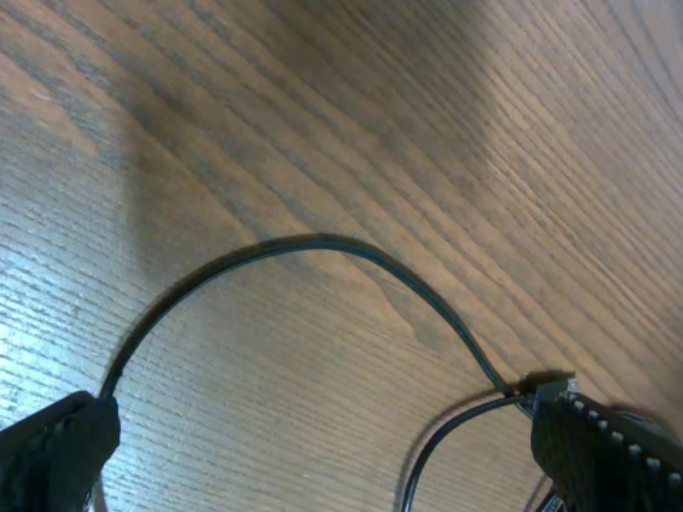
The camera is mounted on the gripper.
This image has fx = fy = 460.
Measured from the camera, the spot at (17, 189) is 0.16 m away.
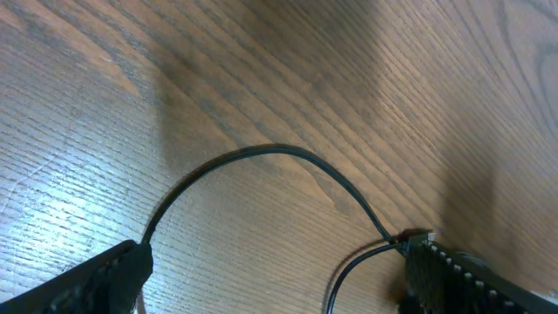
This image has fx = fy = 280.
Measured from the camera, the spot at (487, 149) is 0.29 m away.
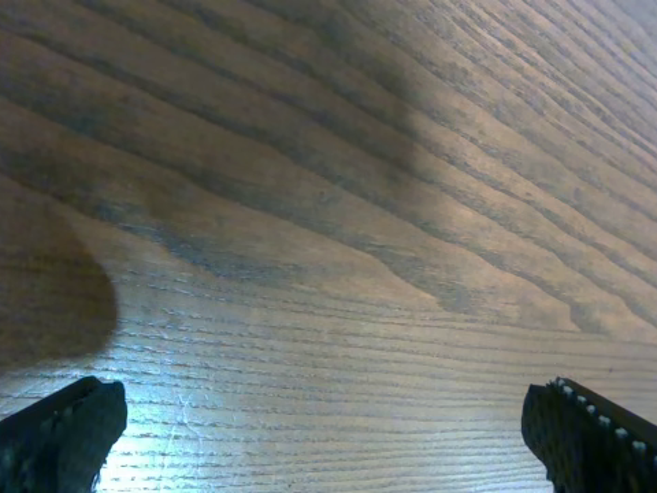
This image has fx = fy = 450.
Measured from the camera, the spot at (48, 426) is 0.07 m away.
